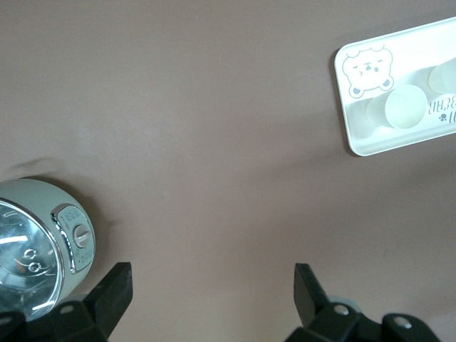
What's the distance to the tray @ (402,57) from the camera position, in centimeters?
54.3 centimeters.
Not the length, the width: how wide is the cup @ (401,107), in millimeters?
68 millimeters.
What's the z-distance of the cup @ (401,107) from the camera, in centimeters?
48.1 centimeters.
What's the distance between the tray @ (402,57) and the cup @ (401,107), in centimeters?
13.6 centimeters.
